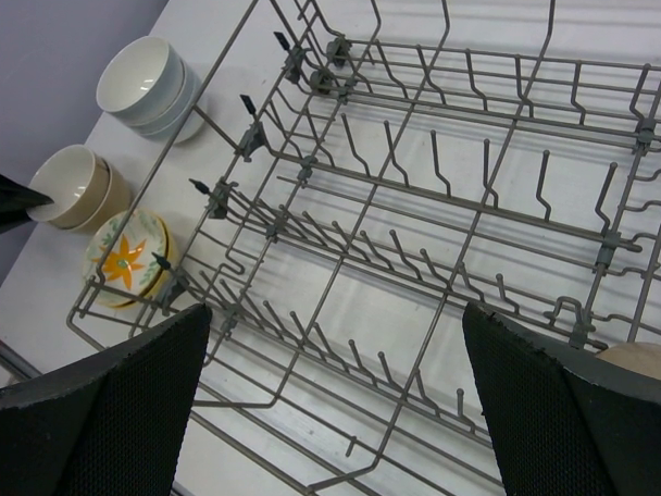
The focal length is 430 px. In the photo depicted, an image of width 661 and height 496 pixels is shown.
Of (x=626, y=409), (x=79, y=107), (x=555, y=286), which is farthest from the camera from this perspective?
(x=79, y=107)

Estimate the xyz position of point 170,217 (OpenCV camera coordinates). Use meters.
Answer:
(-0.217, -0.042, 0.584)

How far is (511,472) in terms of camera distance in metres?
0.107

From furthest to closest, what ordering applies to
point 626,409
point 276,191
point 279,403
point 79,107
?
point 79,107, point 276,191, point 279,403, point 626,409

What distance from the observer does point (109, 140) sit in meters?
0.698

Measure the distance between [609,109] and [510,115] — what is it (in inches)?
3.47

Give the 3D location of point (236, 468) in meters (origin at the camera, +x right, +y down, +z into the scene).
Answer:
(-0.093, 0.218, 0.421)

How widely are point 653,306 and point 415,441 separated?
22.2cm

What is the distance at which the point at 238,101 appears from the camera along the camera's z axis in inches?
23.82

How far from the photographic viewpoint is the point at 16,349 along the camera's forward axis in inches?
24.18

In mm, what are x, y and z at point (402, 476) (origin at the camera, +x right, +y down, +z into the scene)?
(62, 196, 360)

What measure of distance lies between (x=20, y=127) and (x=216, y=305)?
486mm

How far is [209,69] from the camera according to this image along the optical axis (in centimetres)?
65.7

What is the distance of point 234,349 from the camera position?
0.467 metres

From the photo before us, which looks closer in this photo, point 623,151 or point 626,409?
point 626,409

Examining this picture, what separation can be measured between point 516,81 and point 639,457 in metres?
0.442

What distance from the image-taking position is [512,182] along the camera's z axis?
0.409 m

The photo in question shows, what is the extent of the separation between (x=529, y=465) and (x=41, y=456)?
98mm

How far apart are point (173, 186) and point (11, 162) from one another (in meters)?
0.312

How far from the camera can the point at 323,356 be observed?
1.348ft

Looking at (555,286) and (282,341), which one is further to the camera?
(282,341)

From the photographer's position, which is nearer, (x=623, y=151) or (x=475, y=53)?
(x=623, y=151)

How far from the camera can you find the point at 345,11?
0.582m
